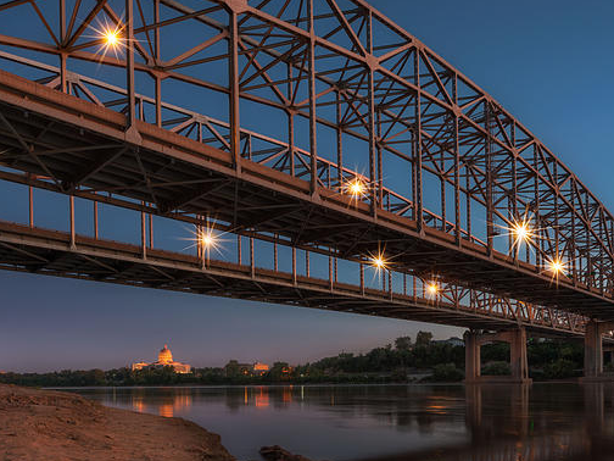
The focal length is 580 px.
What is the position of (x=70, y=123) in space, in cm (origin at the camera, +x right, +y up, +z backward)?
(-785, 354, -1909)

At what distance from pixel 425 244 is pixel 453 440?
1577cm

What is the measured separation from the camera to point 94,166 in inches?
903

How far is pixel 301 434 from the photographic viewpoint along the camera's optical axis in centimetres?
3320

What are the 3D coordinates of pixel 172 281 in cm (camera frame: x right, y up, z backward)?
(-1371, -511, -5900)

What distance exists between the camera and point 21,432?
12.9 meters

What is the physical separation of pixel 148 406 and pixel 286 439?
3128 centimetres

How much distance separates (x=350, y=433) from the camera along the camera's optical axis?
1333 inches

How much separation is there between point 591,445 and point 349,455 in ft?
36.8

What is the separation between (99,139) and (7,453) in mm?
12759

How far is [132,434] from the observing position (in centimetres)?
1884

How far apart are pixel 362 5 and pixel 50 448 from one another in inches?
1415

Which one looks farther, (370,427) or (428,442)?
(370,427)

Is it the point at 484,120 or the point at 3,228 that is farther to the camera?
the point at 484,120

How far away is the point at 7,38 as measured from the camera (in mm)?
25145

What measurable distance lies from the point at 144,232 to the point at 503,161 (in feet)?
128

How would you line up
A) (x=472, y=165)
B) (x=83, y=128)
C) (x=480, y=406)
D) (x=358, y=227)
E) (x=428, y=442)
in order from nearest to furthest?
(x=83, y=128)
(x=428, y=442)
(x=358, y=227)
(x=480, y=406)
(x=472, y=165)

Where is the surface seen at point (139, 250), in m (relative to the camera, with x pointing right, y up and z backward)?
(-14.77, -1.74, -51.00)

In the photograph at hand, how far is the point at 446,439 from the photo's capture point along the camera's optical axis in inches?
1168

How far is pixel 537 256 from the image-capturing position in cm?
6466

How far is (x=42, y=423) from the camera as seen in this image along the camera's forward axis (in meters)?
14.9

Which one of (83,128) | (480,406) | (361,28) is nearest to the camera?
(83,128)

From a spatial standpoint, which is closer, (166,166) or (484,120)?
(166,166)
